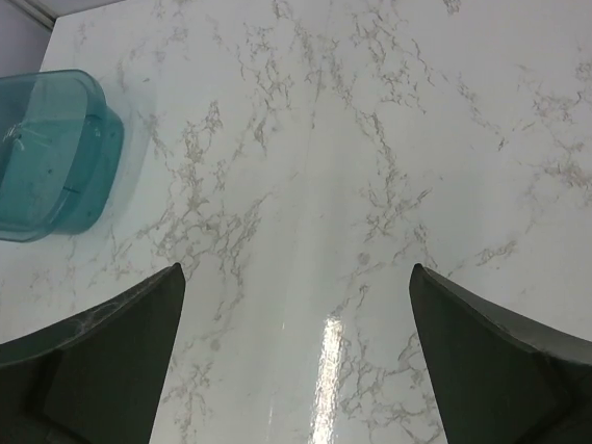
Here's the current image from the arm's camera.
Query: If I'm looking through this camera, how far away is the surface at (391, 177)? Roughly is fine.
Result: 17in
Query: Measure how far the surface at (563, 212) and the surface at (382, 43) are from each other. Roughly is fine.
Result: 11in
Query: Which is the more faraway one, the surface at (412, 30) or the surface at (232, 82)?
Result: the surface at (232, 82)
Query: Any idea how far the surface at (412, 30) is from the surface at (199, 138)? Roughly is fine.
Result: 12in
Query: For the surface at (563, 212) and the surface at (370, 28), which is farther from the camera?
Result: the surface at (370, 28)
Query: Distance of the surface at (199, 138) from the lens? Roughly is fine.
Result: 22in
